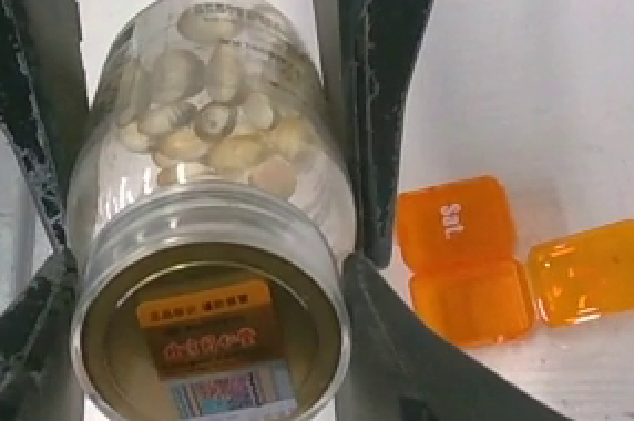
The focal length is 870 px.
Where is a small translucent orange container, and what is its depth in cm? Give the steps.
Location: (592, 273)
Edge pixels: (582, 233), (603, 315)
Apparent size = sqrt((603 - 582)**2 + (315 - 233)**2) = 85 px
Real size ~ 2.7 cm
Distance from the camera = focal length * real size / apparent size = 870 * 2.7 / 85 = 27.6 cm
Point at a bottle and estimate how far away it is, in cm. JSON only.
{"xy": [209, 189], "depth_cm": 13.0}
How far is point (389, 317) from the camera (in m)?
0.11
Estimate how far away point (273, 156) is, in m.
0.14
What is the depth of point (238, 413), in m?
0.12
